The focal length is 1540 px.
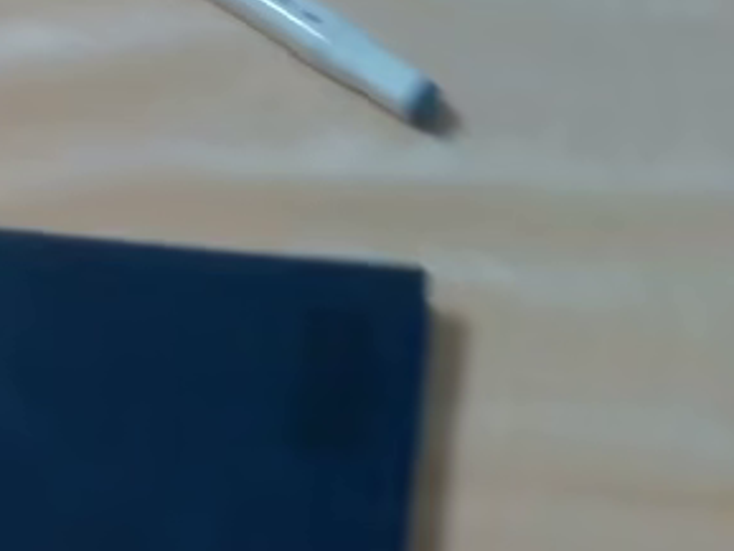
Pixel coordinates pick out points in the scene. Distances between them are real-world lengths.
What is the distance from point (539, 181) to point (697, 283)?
0.186ft

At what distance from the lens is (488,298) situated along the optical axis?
446 millimetres

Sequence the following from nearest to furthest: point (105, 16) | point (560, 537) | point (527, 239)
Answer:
point (560, 537)
point (527, 239)
point (105, 16)

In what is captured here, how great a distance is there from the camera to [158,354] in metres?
0.423

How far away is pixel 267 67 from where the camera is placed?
1.588 feet

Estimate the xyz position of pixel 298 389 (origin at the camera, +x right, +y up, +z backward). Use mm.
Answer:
(-18, -30, -417)

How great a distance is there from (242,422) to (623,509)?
0.105 m

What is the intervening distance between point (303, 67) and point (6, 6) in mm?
93

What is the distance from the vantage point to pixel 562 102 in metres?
0.475

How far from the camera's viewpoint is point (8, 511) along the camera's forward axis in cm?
40.6

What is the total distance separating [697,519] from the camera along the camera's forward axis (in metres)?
0.415

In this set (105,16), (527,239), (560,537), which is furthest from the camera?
(105,16)

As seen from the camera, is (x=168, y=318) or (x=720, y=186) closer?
(x=168, y=318)

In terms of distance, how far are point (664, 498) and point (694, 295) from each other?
6.3 cm

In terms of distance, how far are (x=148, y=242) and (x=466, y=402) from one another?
0.341ft

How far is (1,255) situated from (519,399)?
147 millimetres

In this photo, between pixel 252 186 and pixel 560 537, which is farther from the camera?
pixel 252 186

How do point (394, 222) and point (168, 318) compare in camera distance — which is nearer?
point (168, 318)

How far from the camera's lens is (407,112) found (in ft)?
1.531

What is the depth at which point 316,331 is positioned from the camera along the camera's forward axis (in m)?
0.424

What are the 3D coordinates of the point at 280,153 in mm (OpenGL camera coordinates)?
(-26, 37, -470)

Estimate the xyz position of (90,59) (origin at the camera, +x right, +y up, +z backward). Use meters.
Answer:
(-0.084, 0.066, -0.486)

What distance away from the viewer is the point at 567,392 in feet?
1.418
